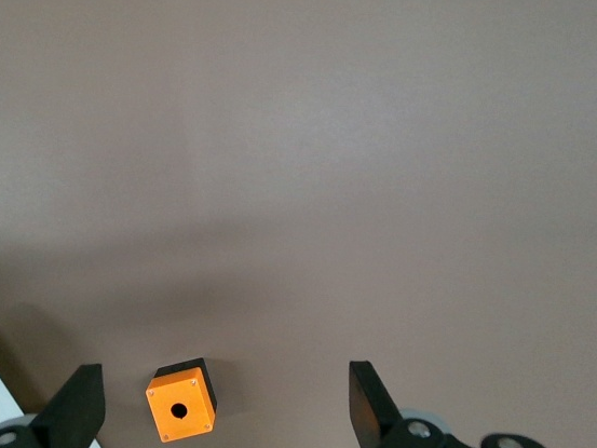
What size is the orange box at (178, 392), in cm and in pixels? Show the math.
Real size: about 9.6 cm
Edge pixels: (172, 366), (190, 436)
Size in pixels = sqrt((190 - 172)^2 + (436 - 366)^2) = 72 px
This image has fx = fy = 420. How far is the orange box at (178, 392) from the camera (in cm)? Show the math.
Distance from the camera = focal length * real size / size in pixels = 420 * 9.6 / 72 = 56.0 cm
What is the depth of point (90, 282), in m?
0.607
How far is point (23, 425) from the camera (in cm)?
11.7
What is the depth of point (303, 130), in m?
0.570
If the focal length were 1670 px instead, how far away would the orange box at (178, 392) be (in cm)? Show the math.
Distance from the camera = focal length * real size / size in pixels = 1670 * 9.6 / 72 = 222.7 cm
